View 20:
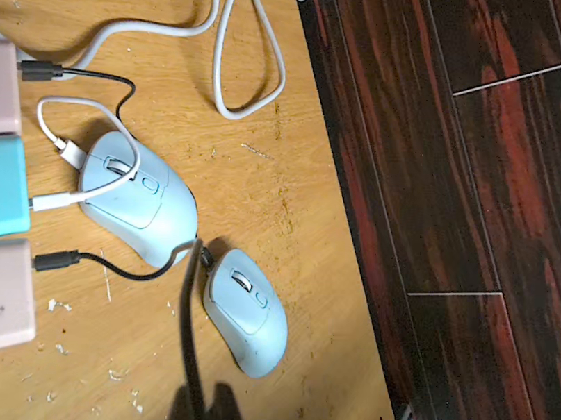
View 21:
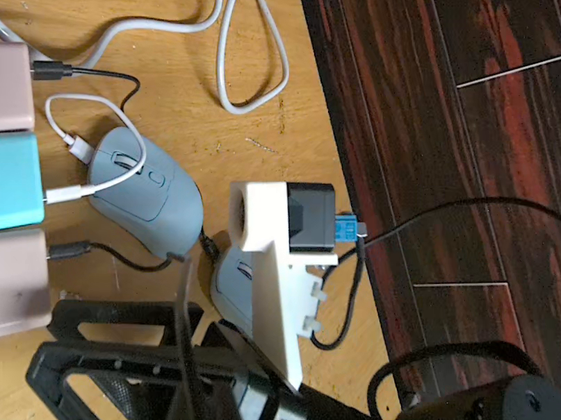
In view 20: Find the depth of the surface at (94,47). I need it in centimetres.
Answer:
29.0 centimeters
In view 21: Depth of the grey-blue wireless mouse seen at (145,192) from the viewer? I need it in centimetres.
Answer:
30.1 centimeters
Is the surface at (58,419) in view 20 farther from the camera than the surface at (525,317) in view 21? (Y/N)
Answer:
N
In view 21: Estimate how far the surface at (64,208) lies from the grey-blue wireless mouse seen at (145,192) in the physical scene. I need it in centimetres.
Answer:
5.3 centimeters
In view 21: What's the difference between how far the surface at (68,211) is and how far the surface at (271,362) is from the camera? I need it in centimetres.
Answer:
6.6 centimeters
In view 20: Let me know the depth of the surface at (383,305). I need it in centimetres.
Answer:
69.1 centimeters
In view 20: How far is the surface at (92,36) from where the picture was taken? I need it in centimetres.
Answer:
30.4 centimeters
